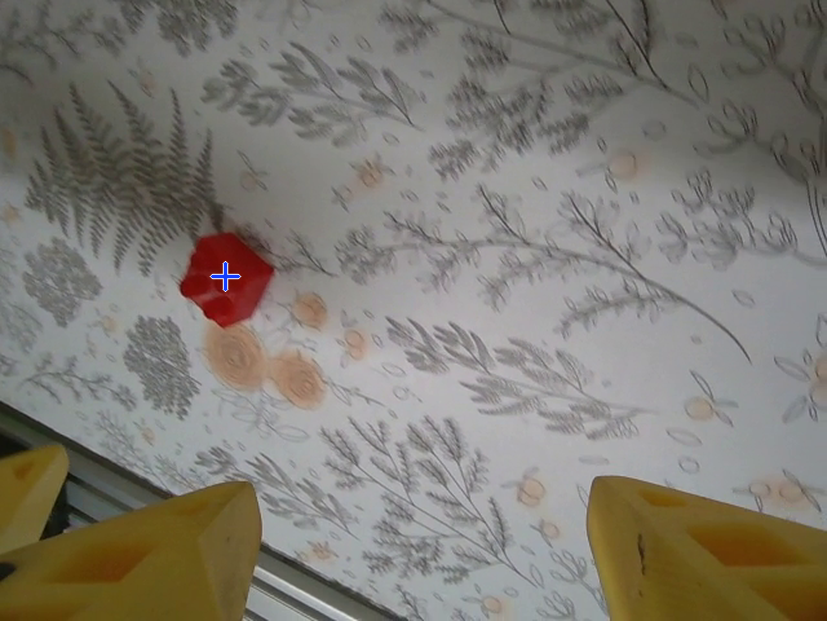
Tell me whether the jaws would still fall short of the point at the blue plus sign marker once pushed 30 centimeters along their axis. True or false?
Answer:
False
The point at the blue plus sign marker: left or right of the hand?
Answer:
left
